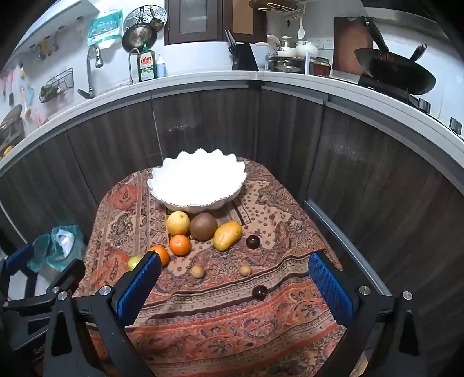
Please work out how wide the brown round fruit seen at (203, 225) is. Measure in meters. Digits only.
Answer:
0.063
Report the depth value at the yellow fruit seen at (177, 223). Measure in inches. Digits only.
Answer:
14.6
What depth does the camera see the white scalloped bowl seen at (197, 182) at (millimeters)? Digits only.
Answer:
553
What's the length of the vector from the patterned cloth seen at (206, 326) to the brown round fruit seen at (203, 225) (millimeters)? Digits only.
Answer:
208
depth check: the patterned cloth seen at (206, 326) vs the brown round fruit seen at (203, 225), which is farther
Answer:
brown round fruit
